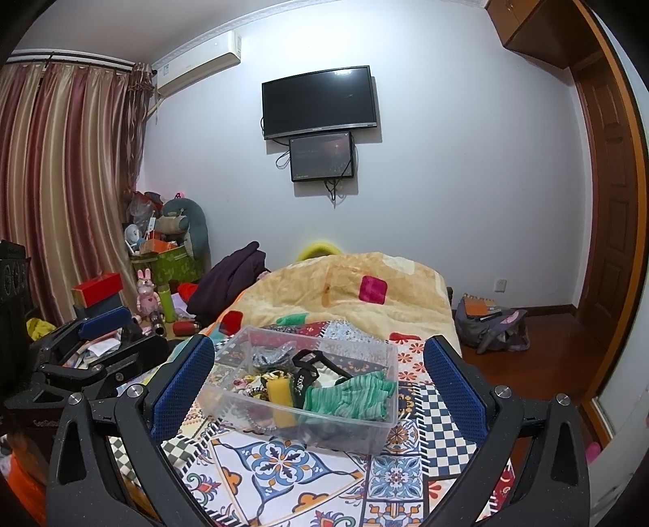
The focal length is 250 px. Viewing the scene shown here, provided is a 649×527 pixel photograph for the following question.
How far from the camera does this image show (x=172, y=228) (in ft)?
5.476

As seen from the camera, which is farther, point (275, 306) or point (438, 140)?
point (438, 140)

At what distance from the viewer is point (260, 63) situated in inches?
53.32

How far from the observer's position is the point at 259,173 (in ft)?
5.305

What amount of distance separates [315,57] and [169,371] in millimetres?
1904

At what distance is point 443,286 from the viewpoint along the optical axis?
2.612 ft

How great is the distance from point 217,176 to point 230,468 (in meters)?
1.865

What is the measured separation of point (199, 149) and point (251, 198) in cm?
64.2

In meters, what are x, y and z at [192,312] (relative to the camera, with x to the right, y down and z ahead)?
(-0.506, 0.177, 0.917)

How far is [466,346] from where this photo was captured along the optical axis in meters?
1.245

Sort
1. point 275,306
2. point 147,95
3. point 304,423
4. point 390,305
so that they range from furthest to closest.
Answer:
point 147,95 → point 275,306 → point 390,305 → point 304,423

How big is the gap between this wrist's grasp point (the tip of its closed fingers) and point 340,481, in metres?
0.219

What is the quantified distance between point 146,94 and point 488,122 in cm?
281.0

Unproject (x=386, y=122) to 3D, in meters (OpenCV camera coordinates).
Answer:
(0.424, -0.902, 1.317)

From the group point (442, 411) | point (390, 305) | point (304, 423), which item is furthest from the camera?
point (390, 305)

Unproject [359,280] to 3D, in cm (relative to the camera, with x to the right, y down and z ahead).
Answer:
(13.5, 3.6, 79.4)

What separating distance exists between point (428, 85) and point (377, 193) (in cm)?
83.6

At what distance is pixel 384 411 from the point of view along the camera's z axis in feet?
0.745

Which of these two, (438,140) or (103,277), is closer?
(103,277)

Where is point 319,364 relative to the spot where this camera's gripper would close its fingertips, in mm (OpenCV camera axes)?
(2, 107, 228)

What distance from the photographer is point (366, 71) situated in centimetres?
116.0

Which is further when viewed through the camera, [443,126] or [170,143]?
[170,143]

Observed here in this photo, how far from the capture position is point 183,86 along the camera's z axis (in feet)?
5.027

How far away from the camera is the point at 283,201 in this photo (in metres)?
1.639

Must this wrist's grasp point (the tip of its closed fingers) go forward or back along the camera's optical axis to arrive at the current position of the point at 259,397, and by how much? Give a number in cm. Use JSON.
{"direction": "forward", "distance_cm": 17.3}

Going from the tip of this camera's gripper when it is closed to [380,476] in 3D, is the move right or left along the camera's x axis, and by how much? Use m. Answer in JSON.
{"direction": "right", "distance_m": 0.071}

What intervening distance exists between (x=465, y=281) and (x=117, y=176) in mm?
2814
